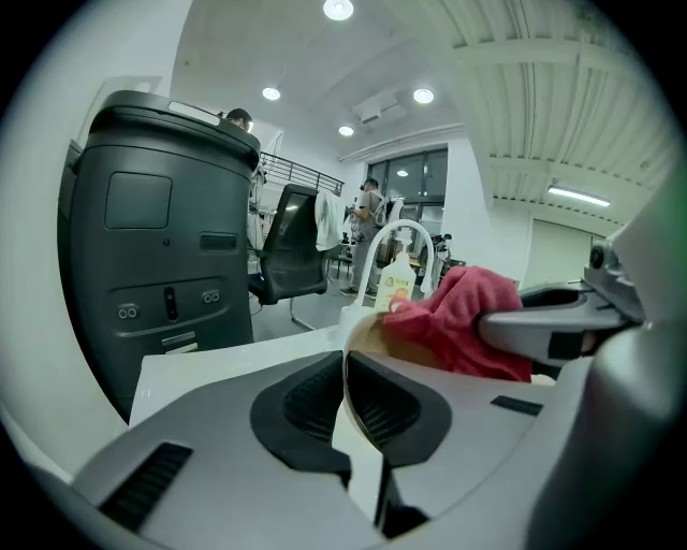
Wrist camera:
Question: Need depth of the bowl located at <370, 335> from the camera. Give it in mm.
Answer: about 131mm

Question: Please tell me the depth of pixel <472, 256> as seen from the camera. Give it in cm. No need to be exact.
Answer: about 352cm

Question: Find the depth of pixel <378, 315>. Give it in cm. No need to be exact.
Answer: about 13cm

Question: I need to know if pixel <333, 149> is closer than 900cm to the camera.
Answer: yep

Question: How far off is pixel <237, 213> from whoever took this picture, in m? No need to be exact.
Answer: about 0.43m

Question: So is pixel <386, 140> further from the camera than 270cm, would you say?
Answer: yep

